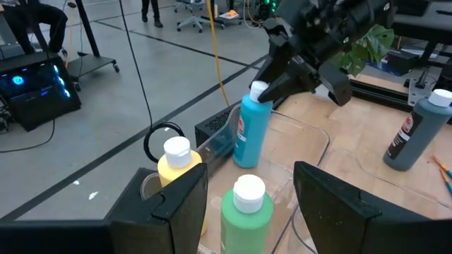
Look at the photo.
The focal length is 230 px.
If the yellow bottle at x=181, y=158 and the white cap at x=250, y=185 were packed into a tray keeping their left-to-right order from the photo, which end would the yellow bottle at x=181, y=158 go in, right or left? Left.
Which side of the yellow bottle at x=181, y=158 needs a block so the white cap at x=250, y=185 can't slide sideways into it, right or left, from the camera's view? Right.
